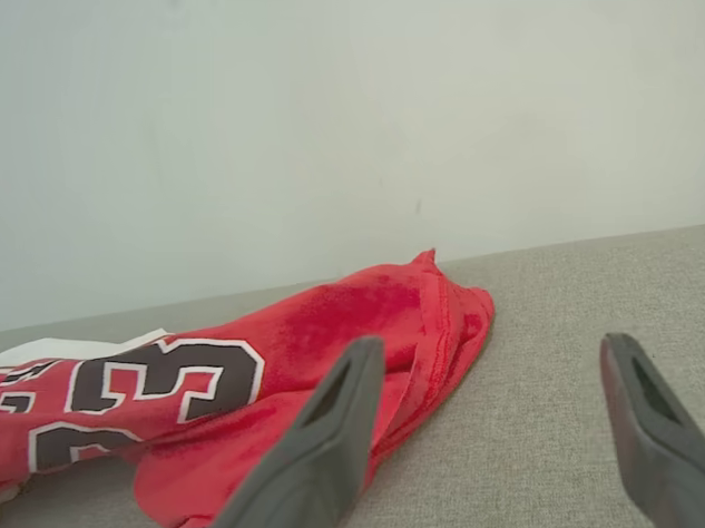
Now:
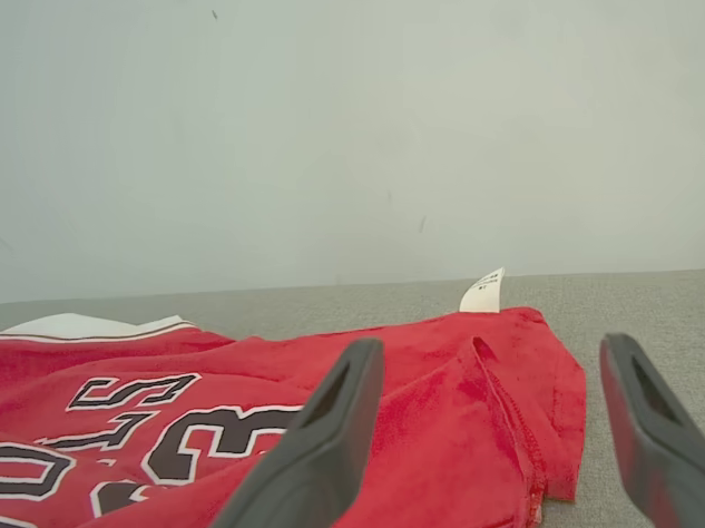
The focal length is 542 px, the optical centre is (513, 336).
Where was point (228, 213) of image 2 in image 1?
[214, 213]
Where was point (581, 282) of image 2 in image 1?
[598, 247]
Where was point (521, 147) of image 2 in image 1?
[516, 109]
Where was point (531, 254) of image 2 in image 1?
[538, 224]
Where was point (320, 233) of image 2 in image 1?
[312, 225]
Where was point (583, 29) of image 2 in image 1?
out of view
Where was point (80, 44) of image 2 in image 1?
[36, 49]
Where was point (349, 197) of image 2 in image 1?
[338, 183]
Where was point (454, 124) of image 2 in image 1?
[442, 91]
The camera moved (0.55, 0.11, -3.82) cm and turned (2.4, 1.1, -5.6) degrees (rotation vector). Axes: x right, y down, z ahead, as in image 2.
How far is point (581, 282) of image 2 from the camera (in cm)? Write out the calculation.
Match in image 1: (598, 247)
Lens distortion: small
Corrected for the turn = (598, 247) rotated by (-2.4, -1.1, 5.6) degrees = (594, 278)
Disparity in x = 594 - 581 = 13 px
Pixels from centre = 594 - 513 = 81 px
Depth = (focal length * move right - pixels from centre * move ahead) / disparity = (542 * 0.55 - 81 * (-3.82)) / 13 = (298.1 - (-309.42)) / 13 = 607.52 / 13 = 46.7 cm
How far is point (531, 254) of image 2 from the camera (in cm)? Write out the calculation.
Match in image 1: (538, 224)
Lens distortion: small
Corrected for the turn = (538, 224) rotated by (-2.4, -1.1, 5.6) degrees = (537, 250)
Disparity in x = 537 - 531 = 6 px, too small to triangulate
Depth by eye: about 66.0 cm
